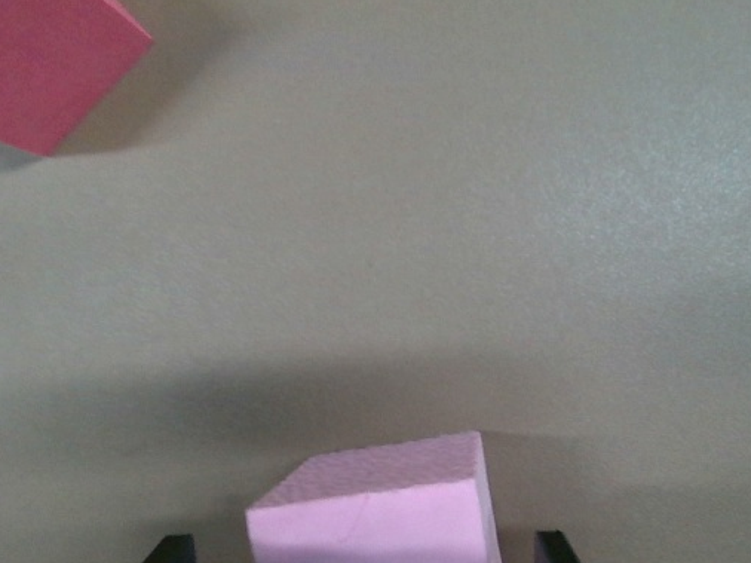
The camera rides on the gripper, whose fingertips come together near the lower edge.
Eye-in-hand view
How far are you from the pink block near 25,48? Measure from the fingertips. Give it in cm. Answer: About 18.1 cm.
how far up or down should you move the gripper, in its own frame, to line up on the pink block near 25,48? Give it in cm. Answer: Up 14.5 cm.
